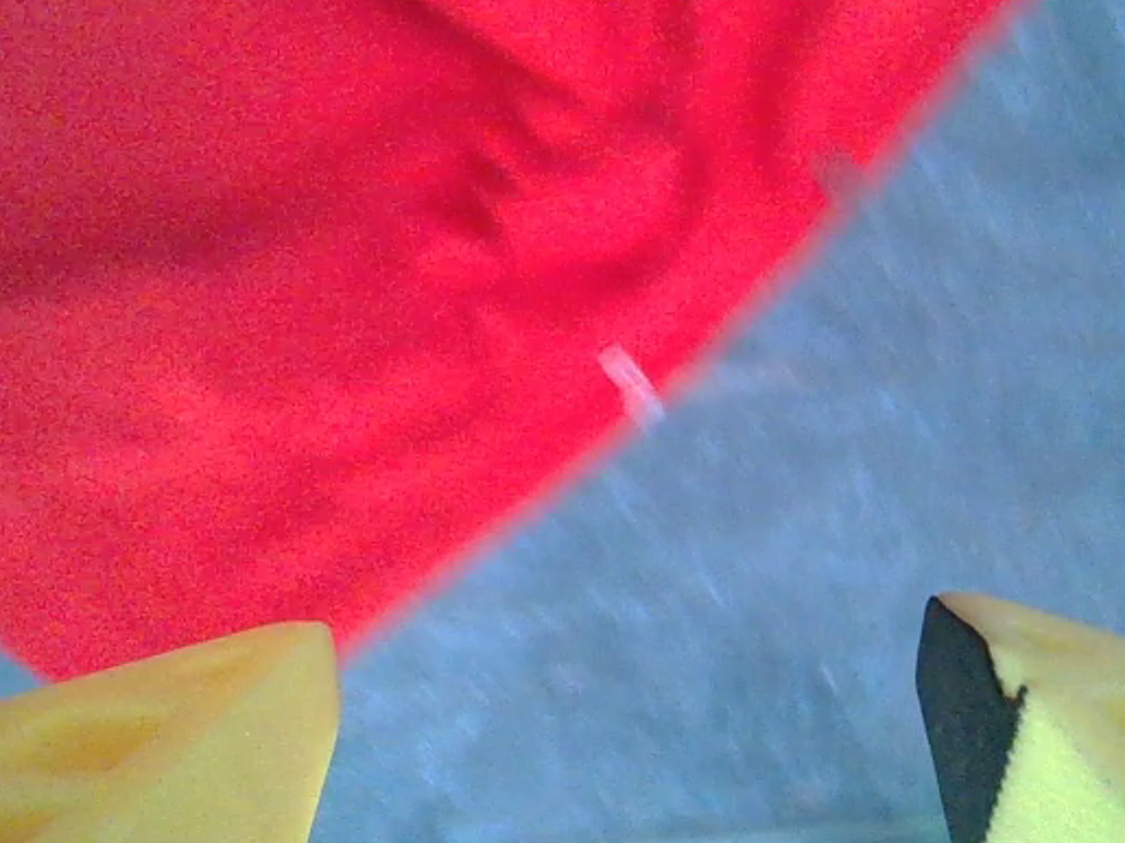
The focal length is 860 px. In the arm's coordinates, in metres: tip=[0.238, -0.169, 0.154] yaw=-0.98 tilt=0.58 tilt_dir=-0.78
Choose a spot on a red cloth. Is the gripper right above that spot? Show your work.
Red cloth: at (385, 119)
Spot straight below the gripper: (321, 315)
Gap right in the image: about 0.020 m
Gap up in the image: about 0.043 m
Image right, in the arm's axes = (cos(yaw), sin(yaw)) = (cos(-0.98), sin(-0.98)) = (0.557, -0.830)
Image up, in the arm's axes = (-sin(yaw), cos(yaw)) = (0.830, 0.557)
Move = gap right * image right + gap up * image up = 0.020 * (0.557, -0.830) + 0.043 * (0.830, 0.557) = (0.047, 0.007) m
Target = tip + move = (0.238, -0.169) + (0.047, 0.007) = (0.285, -0.162) m
Length of the move = sqrt(0.047^2 + 0.007^2) = 0.048 m
Lined up (within 0.02 m)? 0.048 >= 0.02, so no
